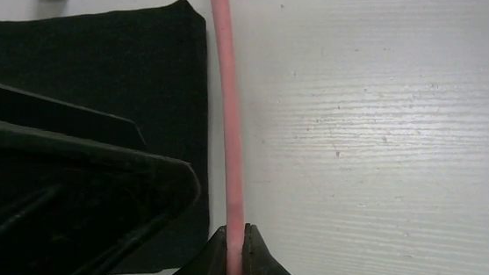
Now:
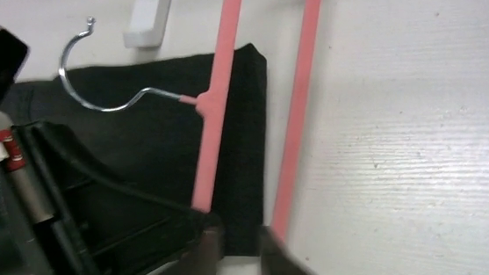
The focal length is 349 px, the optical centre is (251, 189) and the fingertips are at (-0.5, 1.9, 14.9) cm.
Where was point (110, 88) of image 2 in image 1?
[1, 50]
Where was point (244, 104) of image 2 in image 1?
[181, 79]
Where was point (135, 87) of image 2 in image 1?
[36, 51]
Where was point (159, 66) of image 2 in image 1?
[65, 24]
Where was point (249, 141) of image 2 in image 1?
[188, 125]
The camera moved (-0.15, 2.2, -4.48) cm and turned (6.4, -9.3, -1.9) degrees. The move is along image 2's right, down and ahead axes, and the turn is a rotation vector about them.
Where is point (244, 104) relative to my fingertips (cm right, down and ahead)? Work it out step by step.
Match in image 1: (181, 79)
Lens distortion: small
Without the rotation = (181, 79) rotated by (-6.4, 9.3, 1.9) degrees = (243, 121)
Parallax in y = 121 − 104 = 17 px
Pixels from centre = 121 − 189 = -68 px
Depth = (focal length × move down − pixels from centre × move ahead) ÷ parallax = (349 × 2.2 − (-68) × (-4.48)) ÷ 17 = (767.8 − 304.64) ÷ 17 = 463.16 ÷ 17 = 27.2 cm
Right of the camera = (x − centre x) × depth ÷ focal length = (244 − 251) × 27.2 ÷ 349 = -0.5 cm
Down from the camera = (y − centre y) × depth ÷ focal length = (104 − 189) × 27.2 ÷ 349 = -6.6 cm
Offset = (right, down, depth) − fingertips = (-0.5, -6.6, 27.2) − (-0.5, 1.9, 14.9) = (0.0, -8.5, 12.3) cm
Between the fingers? no
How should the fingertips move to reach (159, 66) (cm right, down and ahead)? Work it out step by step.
Match in image 1: (65, 24)
Lens distortion: small, but there's too little parallax to triangulate reliably
Depth ≈ 32.4 cm
Right of the camera ≈ -8.6 cm
Down from the camera ≈ -11.6 cm
Offset = (right, down, depth) − fingertips = (-8.6, -11.6, 32.4) − (-0.5, 1.9, 14.9) = (-8.1, -13.5, 17.5) cm
Between the fingers? no
